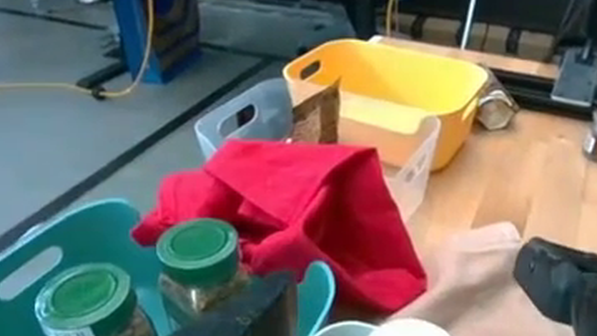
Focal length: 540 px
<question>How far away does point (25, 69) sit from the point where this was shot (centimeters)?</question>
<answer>approx. 342 cm</answer>
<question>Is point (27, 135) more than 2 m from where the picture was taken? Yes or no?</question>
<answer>yes</answer>
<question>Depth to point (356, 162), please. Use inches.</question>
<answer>approx. 16 in</answer>
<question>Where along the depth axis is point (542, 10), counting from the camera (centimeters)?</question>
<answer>approx. 109 cm</answer>
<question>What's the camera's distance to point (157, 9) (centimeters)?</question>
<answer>approx. 313 cm</answer>
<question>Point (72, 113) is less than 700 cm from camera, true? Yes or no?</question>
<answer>yes</answer>
